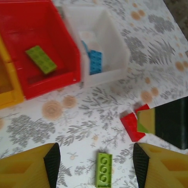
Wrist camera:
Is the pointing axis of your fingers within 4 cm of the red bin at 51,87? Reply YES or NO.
NO
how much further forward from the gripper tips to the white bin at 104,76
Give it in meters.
0.261
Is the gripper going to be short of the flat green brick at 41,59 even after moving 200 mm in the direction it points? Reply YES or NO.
YES
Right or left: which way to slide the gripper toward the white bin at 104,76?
right
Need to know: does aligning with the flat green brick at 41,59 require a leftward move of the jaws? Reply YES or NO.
YES
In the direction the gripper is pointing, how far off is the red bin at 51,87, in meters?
0.205
